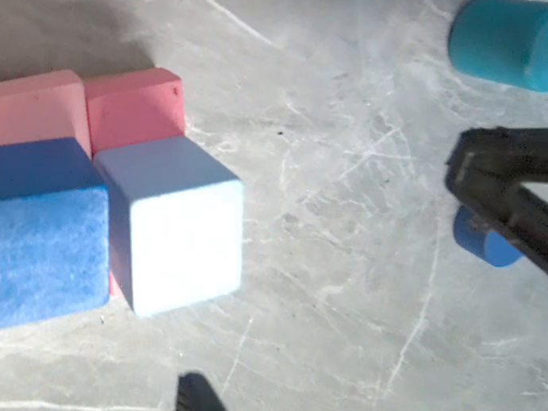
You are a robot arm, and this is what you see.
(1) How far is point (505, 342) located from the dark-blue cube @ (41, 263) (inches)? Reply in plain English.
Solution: roughly 11.3 inches
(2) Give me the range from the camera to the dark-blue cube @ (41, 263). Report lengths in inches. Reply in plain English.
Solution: That's 4.4 inches.
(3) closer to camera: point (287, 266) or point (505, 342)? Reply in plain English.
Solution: point (287, 266)
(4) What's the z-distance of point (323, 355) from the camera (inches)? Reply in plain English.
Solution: 10.9 inches or so.
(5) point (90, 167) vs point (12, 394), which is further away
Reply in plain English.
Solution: It would be point (12, 394).
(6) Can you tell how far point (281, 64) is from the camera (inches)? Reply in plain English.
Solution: The depth is 8.0 inches.
